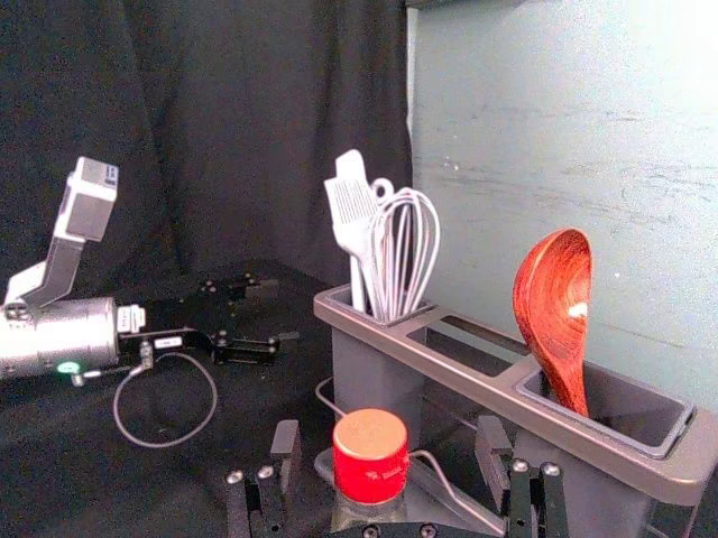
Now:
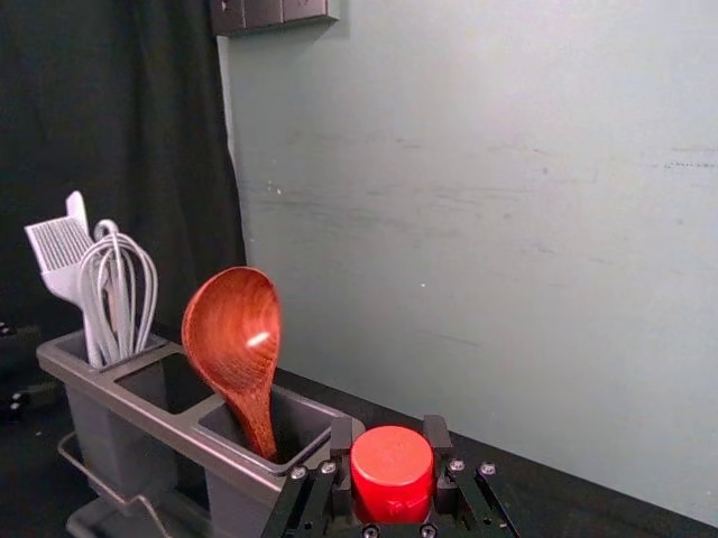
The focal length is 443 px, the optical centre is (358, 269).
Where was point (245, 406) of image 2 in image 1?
[566, 377]
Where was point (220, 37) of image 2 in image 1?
[410, 9]
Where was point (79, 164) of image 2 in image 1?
[276, 135]
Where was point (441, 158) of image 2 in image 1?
[663, 133]
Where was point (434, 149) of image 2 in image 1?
[656, 123]
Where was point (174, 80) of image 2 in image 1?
[364, 53]
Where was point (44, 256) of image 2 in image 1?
[339, 209]
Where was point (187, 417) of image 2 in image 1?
[507, 381]
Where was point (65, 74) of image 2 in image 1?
[274, 50]
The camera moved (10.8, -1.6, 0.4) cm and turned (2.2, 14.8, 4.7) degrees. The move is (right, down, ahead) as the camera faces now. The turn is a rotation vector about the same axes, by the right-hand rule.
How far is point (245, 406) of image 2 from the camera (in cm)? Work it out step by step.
Same point in image 1: (566, 377)
Lens distortion: small
With the camera's turn undone = (566, 377) rotated by (-2.2, -14.8, -4.7) degrees = (448, 374)
Shift in x = 448 - 245 = 203 px
Pixels from centre = 448 - 358 = 90 px
Depth = (focal length · move right - pixels from centre · move ahead) / shift = (443 · 10.8 - 90 · 0.4) / 203 = (4784.4 - 36) / 203 = 4748.4 / 203 = 23.4 cm
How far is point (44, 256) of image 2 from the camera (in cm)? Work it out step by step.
Same point in image 1: (339, 209)
Lens distortion: small
With the camera's turn undone = (339, 209) rotated by (-2.2, -14.8, -4.7) degrees = (216, 231)
Shift in x = 216 - 44 = 172 px
Pixels from centre = 216 - 358 = -142 px
Depth = (focal length · move right - pixels from centre · move ahead) / shift = (443 · 10.8 - (-142) · 0.4) / 172 = (4784.4 - (-56.8)) / 172 = 4841.2 / 172 = 28.1 cm
